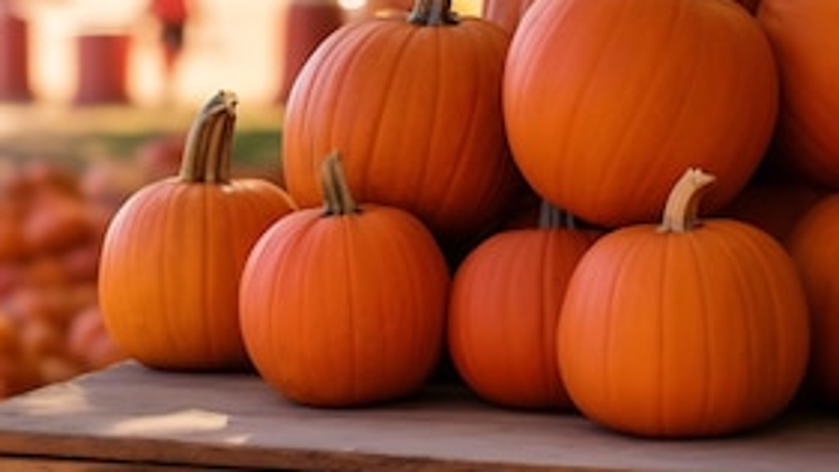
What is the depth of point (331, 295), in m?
3.316
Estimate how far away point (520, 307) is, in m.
3.299
